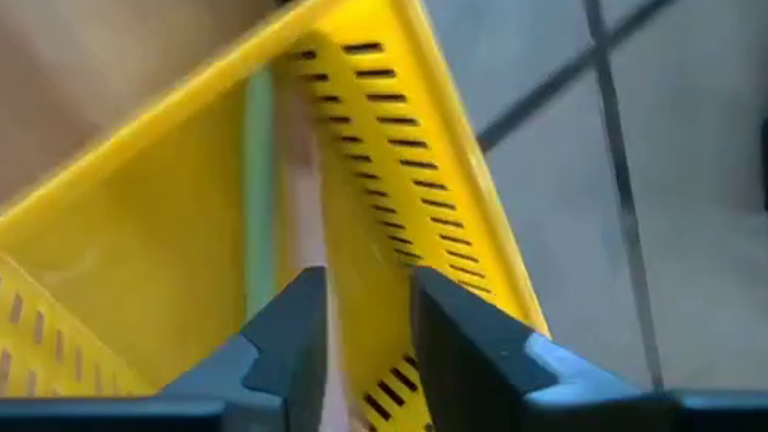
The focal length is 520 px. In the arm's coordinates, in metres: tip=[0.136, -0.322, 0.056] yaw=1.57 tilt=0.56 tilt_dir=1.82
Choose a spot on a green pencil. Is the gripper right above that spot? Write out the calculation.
Green pencil: pixel (261, 174)
Going straight down, the gripper lands at: (255, 220)
Gap right in the image ~ 0.003 m
Gap up in the image ~ 0.015 m
Image right, in the arm's axes = (cos(yaw), sin(yaw)) = (cos(1.57), sin(1.57)) = (0.001, 1.000)
Image up, in the arm's axes = (-sin(yaw), cos(yaw)) = (-1.000, 0.001)
Move = gap right * image right + gap up * image up = 0.003 * (0.001, 1.000) + 0.015 * (-1.000, 0.001) = (-0.015, 0.003) m
Target = tip + move = (0.136, -0.322) + (-0.015, 0.003) = (0.121, -0.319) m
Distance to move = sqrt((-0.015)**2 + 0.003**2) = 0.015 m
Lined up (within 0.02 m)? 0.015 < 0.02, so yes
